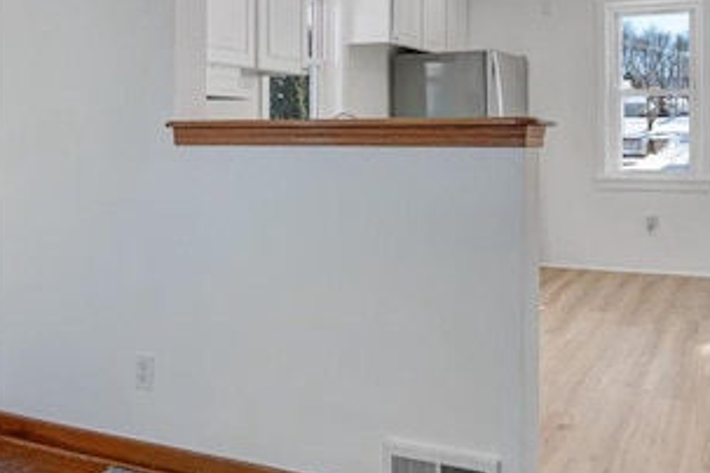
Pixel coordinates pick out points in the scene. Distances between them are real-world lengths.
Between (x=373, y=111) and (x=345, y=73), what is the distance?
0.32m

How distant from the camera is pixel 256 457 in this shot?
7.63 ft

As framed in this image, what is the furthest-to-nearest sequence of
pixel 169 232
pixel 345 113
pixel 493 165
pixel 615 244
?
pixel 615 244
pixel 345 113
pixel 169 232
pixel 493 165

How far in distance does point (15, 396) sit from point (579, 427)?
6.77 ft

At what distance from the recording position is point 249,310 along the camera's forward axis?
2282 millimetres

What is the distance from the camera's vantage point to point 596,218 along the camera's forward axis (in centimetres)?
524

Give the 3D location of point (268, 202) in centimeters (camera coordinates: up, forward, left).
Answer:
(12, 220, 25)

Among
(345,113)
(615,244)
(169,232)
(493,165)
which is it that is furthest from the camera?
(615,244)

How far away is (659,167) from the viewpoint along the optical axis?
499 cm

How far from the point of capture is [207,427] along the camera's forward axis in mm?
2423

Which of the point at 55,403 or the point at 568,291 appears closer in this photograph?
the point at 55,403

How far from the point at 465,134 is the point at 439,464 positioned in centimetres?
91

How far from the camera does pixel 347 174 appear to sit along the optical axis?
2.04m

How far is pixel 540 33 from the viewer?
5.21 meters

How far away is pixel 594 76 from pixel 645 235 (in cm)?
135

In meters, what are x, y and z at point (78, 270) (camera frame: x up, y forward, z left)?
(-0.09, 2.65, 0.91)

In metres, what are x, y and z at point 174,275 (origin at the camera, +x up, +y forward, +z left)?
(-0.11, 2.43, 0.55)

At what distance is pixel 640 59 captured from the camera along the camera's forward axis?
493 cm

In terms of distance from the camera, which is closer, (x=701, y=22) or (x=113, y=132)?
(x=113, y=132)

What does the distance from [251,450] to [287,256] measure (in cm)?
62

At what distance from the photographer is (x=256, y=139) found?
2.19 m

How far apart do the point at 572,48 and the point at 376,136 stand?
149 inches

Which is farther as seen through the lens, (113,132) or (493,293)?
(113,132)
